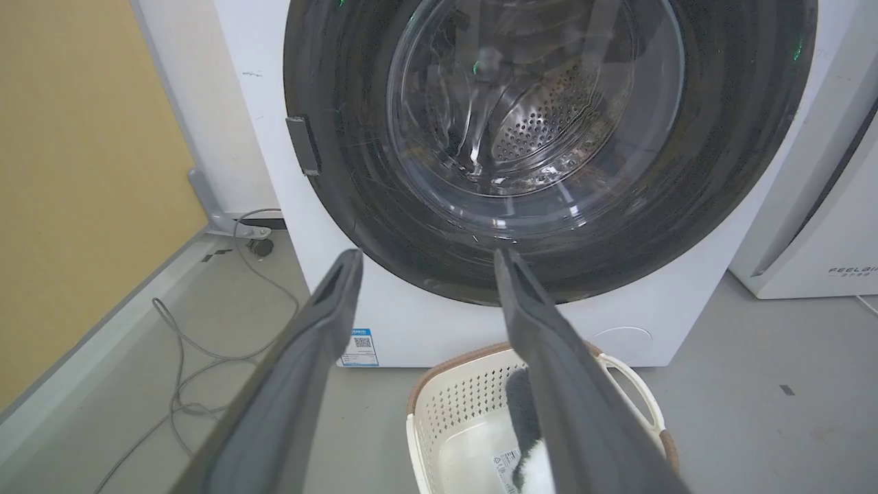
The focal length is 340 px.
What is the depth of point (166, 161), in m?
0.862
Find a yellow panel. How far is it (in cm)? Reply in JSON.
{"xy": [75, 178], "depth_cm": 65.3}
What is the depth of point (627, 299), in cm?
49.6
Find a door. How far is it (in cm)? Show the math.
Position in the image: (741, 158)
Edges: (295, 153), (774, 153)
Size in the image = 774 − 295 = 479 px
Actual size ≈ 48.7 cm
Distance from the camera = focal length × actual size / size in the image = 340 × 48.7 / 479 = 34.6 cm
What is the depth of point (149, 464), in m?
0.539
